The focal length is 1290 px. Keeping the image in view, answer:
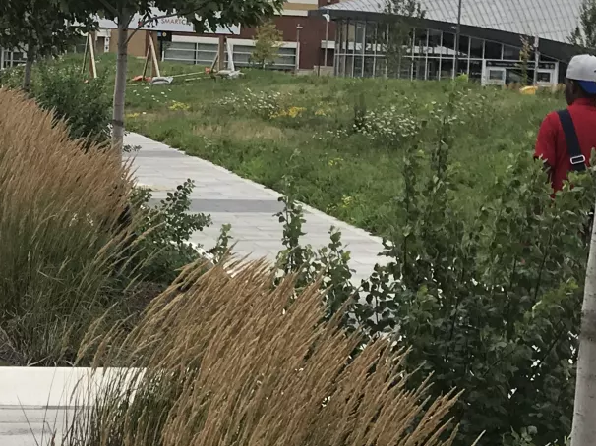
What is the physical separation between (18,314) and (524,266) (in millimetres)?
3610

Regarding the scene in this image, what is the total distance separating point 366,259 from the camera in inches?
437

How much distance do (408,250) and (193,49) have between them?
7390 cm

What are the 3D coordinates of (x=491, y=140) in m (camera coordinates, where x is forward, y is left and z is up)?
(19.61, -2.88, 1.24)

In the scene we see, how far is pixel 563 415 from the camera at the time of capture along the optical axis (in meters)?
4.27

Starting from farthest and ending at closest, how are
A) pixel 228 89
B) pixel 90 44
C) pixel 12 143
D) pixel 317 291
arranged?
1. pixel 90 44
2. pixel 228 89
3. pixel 12 143
4. pixel 317 291

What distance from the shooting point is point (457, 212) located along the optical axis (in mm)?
4895

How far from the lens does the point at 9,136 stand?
1017 centimetres

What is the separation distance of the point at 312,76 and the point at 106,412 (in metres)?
34.1

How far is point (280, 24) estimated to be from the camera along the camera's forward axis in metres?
73.8

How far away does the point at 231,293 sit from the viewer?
14.5ft

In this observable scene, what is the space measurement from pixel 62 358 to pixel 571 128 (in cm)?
291

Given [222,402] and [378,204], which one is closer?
[222,402]

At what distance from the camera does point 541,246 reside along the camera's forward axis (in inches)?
176

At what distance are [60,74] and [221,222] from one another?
27.8 ft

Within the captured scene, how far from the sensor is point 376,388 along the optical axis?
3664 millimetres

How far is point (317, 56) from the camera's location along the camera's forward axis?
75.6m

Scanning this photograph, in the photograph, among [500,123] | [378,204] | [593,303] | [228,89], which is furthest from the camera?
[228,89]

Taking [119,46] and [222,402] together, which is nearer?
[222,402]

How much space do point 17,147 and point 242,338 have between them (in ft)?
18.1

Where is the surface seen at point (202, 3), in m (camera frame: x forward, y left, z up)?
(10.72, 0.80, 1.84)

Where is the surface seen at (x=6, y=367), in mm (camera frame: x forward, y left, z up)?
(6575, 1499, -749)

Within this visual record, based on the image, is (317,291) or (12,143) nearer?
(317,291)
